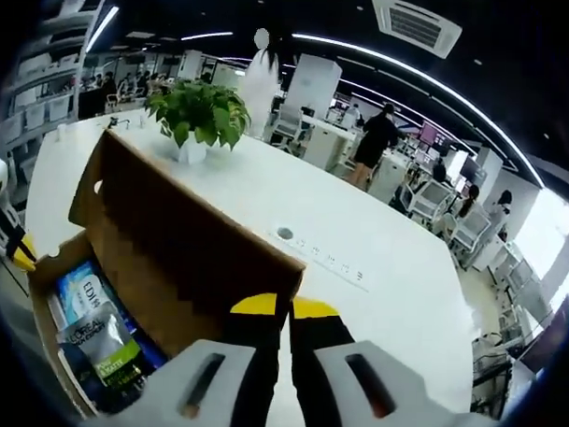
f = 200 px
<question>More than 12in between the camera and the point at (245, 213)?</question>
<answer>Yes</answer>
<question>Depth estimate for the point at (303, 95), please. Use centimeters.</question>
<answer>About 487.0cm</answer>
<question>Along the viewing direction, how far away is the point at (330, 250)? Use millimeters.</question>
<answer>About 484mm</answer>
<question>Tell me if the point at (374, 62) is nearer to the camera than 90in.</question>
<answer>No</answer>
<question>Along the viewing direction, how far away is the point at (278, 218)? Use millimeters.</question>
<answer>About 535mm</answer>
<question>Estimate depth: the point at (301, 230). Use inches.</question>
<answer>About 20.6in</answer>
